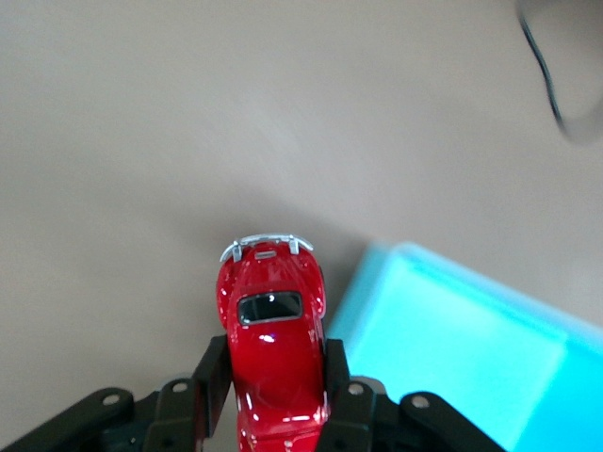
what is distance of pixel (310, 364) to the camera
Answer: 0.137 m
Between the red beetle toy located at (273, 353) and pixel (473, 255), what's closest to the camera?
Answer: The red beetle toy located at (273, 353)
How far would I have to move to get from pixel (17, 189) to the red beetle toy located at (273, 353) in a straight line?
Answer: 0.320 m
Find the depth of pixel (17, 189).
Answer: 0.325 m
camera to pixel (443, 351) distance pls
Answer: 0.353 m
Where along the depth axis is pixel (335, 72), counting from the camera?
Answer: 0.323 m
